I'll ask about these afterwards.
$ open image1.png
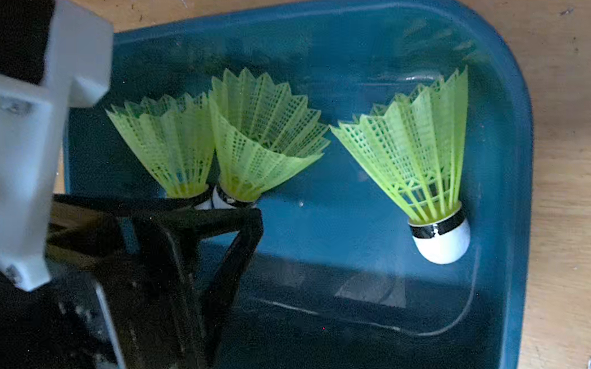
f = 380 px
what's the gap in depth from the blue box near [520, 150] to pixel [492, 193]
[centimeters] 5.4 centimetres.
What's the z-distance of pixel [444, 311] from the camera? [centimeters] 18.6 centimetres.
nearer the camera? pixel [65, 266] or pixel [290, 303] Pixel [65, 266].
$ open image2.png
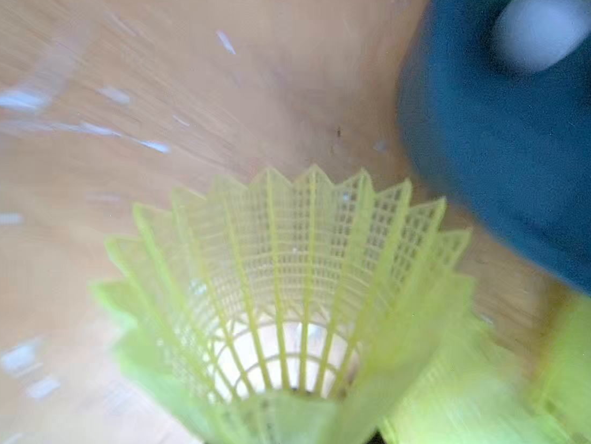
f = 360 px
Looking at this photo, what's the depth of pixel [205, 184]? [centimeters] 15.1 centimetres.
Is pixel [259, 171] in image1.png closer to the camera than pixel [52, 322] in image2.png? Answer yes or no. No.
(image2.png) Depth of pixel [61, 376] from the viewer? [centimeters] 15.6 centimetres.
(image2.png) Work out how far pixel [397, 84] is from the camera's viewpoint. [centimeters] 15.0 centimetres.
